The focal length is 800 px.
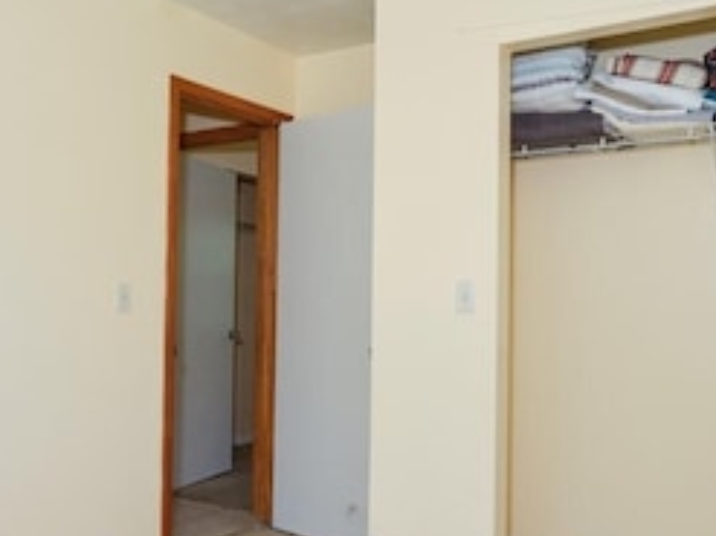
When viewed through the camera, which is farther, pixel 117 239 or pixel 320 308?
pixel 320 308

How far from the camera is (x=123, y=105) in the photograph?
329 cm

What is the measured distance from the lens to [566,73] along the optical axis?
126 inches

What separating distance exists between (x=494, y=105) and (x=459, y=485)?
1371mm

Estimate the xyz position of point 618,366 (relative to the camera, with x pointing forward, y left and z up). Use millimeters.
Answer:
(3320, -1067, -414)

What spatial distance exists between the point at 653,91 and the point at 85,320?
7.62 feet

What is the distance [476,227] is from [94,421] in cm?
167

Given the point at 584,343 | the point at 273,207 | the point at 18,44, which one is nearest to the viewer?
the point at 18,44

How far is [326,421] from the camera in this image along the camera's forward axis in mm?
3770

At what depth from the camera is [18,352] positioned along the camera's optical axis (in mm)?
2862

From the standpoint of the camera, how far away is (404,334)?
10.00 ft

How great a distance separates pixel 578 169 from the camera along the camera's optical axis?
3.46 metres

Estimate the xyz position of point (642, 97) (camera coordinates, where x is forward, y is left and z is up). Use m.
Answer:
(3.07, -1.05, 0.63)

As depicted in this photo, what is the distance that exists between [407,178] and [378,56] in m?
0.50

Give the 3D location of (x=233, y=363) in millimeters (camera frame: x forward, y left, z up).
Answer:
(5544, 877, -679)

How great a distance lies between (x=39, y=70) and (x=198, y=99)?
866 millimetres

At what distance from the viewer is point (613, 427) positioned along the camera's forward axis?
10.9 feet

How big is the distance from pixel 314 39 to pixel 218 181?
5.32 feet

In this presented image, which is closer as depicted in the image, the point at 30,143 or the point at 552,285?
the point at 30,143

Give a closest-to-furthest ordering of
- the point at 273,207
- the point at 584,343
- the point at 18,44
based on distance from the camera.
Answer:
the point at 18,44 → the point at 584,343 → the point at 273,207

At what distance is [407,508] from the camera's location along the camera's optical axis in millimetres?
2992

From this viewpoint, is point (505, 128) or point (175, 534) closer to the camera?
point (505, 128)

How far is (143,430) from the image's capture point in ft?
10.9
